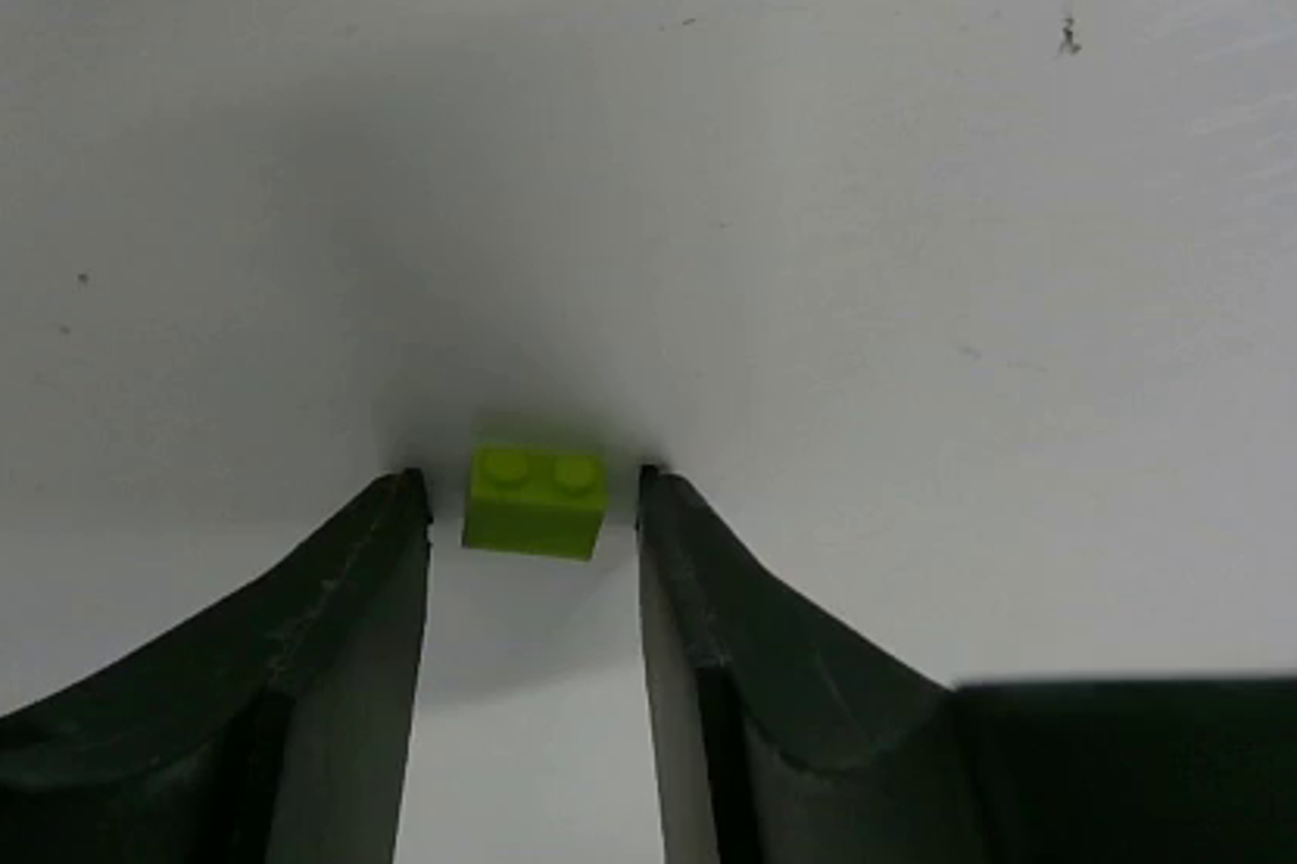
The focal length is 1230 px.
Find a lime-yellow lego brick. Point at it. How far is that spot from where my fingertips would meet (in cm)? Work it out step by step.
Where the fingertips would meet: at (526, 496), depth: about 14.9 cm
Lime-yellow lego brick: at (534, 494), depth: about 14.1 cm
Forward = object depth - fingertip depth = 14.1 - 14.9 = -0.8 cm
Right of the fingertips: about 0.1 cm
Down from the fingertips: about -0.1 cm
Distance = sqrt(forward^2 + right^2 + down^2) = sqrt((-0.8)^2 + 0.1^2 + (-0.1)^2) = 0.8 cm
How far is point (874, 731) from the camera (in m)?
0.071
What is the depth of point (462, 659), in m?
0.170
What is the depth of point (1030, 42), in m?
0.110
